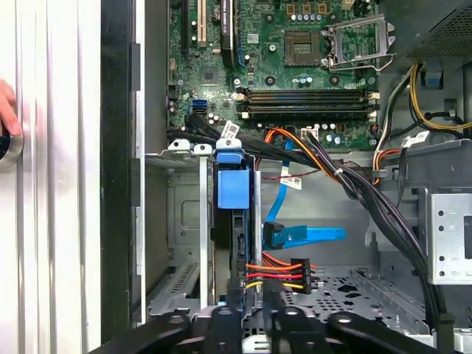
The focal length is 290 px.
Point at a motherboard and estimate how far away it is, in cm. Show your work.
Location: (248, 59)
Opposite edges: (168, 74), (376, 74)
Apparent size = 376 - 168 = 208 px
True size ≈ 24.4 cm
Depth = focal length * true size / apparent size = 290 * 24.4 / 208 = 34.0 cm
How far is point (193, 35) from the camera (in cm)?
34.4
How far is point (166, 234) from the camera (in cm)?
34.4
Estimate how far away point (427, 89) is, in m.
0.349
